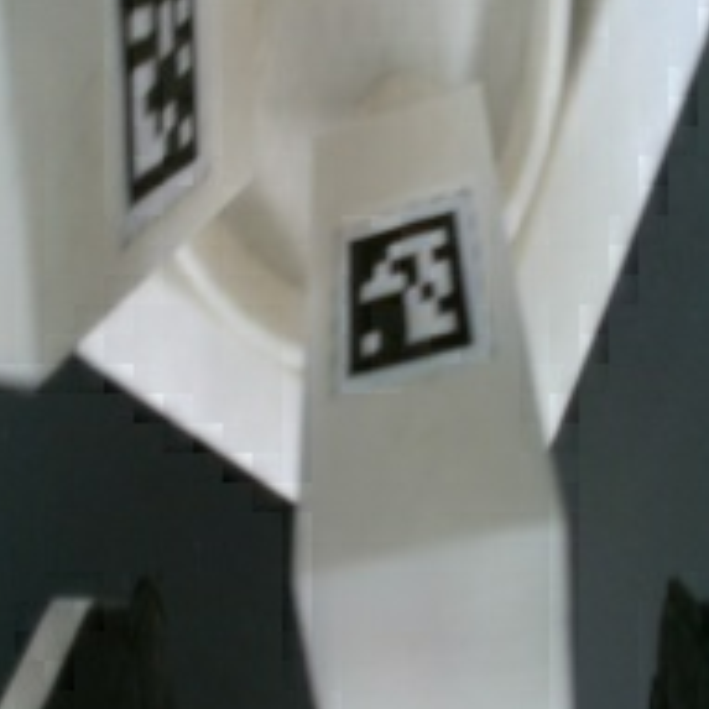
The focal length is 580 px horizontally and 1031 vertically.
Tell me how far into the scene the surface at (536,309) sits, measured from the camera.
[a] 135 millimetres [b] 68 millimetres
a
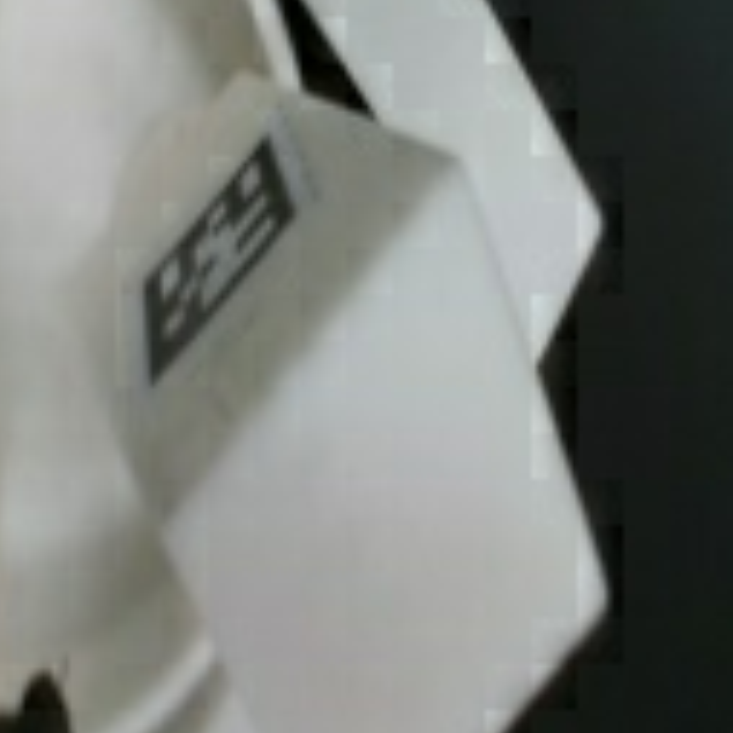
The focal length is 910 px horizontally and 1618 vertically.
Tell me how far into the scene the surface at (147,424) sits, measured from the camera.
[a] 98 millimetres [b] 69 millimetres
a
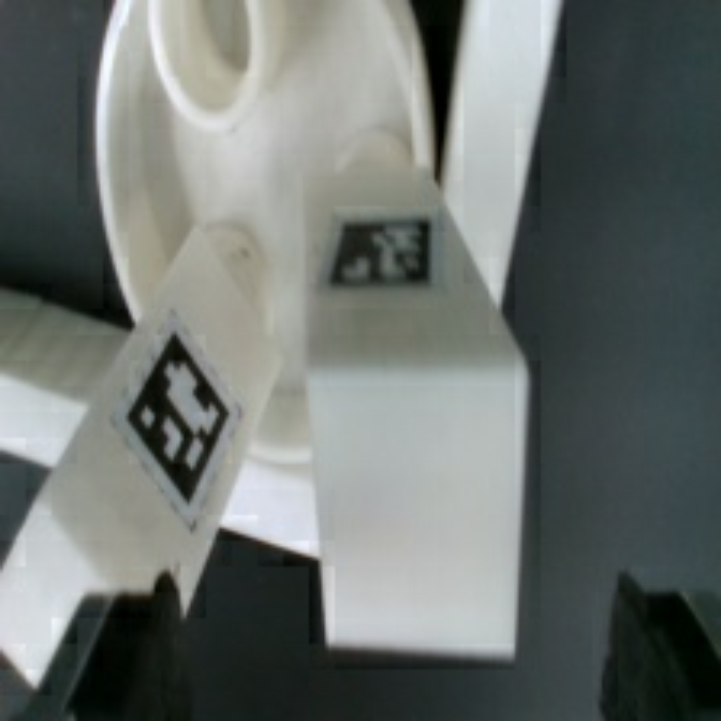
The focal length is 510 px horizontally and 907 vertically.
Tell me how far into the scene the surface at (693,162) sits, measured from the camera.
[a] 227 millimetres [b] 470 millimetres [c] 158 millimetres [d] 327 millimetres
c
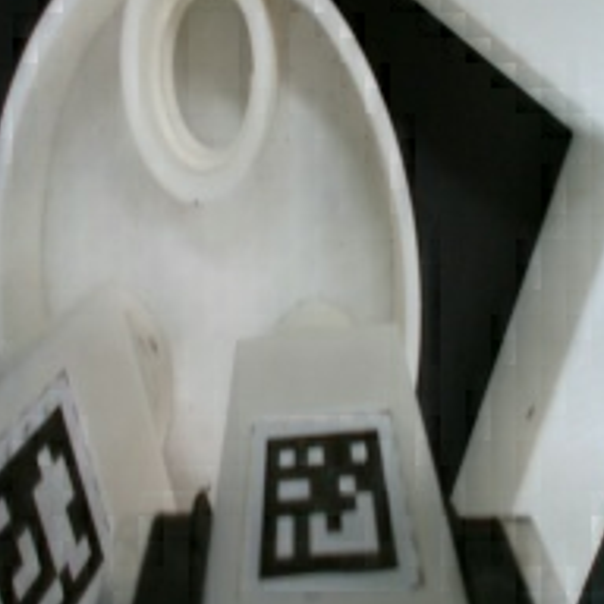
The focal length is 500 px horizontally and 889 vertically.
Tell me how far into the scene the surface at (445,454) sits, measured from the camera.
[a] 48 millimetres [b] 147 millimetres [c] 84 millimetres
b
